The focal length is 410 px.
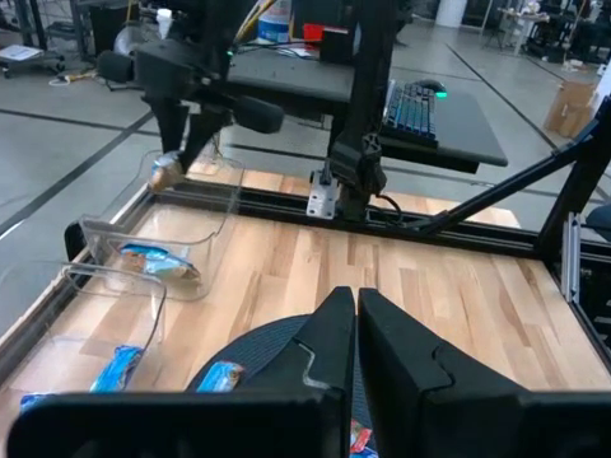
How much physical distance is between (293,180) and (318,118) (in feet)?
0.71

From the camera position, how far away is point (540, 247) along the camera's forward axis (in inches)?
28.80

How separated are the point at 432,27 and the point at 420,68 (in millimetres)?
1703

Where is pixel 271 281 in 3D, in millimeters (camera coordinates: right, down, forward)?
(-50, 78, 615)

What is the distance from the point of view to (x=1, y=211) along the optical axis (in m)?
2.11

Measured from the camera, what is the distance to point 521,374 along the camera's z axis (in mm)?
517

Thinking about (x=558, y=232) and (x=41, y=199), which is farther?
(x=41, y=199)

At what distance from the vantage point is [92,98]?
137.51 inches

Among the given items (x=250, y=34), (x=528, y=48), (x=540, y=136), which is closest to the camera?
(x=250, y=34)

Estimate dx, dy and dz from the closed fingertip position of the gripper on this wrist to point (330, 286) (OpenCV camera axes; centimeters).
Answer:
(2.4, 6.7, 51.1)

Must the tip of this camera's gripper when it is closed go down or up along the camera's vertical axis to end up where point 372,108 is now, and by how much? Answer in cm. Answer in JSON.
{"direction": "up", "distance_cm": 20.4}

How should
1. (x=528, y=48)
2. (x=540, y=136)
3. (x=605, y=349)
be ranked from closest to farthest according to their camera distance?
1. (x=605, y=349)
2. (x=540, y=136)
3. (x=528, y=48)

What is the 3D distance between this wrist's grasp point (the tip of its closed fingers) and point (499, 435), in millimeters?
71

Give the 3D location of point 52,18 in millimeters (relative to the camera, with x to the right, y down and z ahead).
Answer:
(-2429, -2026, 4017)

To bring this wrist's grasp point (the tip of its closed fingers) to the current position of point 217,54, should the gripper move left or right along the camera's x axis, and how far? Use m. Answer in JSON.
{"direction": "left", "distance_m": 0.099}

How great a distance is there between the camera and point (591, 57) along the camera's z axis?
484.0 centimetres

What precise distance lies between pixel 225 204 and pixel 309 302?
269 millimetres

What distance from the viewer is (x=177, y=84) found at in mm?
370

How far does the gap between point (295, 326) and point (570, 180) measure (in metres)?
0.51

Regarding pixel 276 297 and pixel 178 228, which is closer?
pixel 276 297

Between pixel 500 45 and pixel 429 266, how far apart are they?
6.46 m

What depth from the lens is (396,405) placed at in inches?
2.72

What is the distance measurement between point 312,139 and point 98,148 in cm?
156.1

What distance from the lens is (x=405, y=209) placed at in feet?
2.70

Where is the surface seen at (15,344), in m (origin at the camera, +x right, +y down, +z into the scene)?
(-0.323, 0.129, 0.465)

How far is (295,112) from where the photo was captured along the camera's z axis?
39.63 inches

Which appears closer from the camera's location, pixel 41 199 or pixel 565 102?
pixel 41 199
